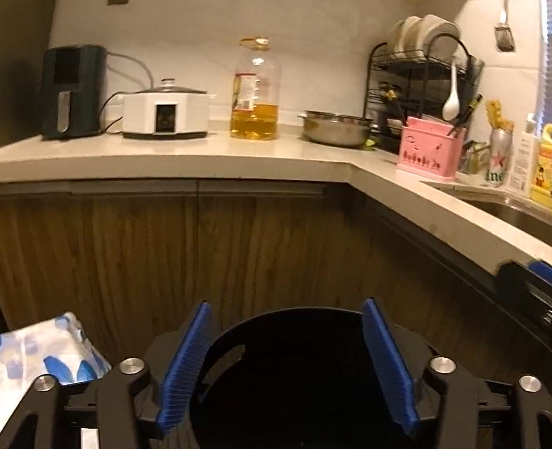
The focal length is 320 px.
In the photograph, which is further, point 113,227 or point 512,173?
point 512,173

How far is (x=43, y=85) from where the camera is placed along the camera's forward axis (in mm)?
719

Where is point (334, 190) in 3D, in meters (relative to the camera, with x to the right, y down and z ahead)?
(0.140, -0.081, 0.754)

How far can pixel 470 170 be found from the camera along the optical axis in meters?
0.924

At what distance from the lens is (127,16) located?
90.5 centimetres

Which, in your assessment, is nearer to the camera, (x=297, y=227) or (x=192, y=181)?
(x=192, y=181)

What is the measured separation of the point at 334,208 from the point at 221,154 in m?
0.307

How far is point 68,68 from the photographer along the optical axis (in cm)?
73.6

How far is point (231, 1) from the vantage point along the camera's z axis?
0.984 m

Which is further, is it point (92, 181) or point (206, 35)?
point (206, 35)

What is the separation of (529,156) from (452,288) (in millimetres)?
564

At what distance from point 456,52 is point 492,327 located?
1006 mm

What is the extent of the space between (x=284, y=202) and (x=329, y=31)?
85.2cm

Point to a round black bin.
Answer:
[292, 395]

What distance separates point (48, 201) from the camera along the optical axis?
58.3 centimetres

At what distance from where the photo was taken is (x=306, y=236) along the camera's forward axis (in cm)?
77.9

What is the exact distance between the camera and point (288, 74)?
1143 mm

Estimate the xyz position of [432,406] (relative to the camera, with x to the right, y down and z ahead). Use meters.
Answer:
(0.040, 0.047, 0.065)
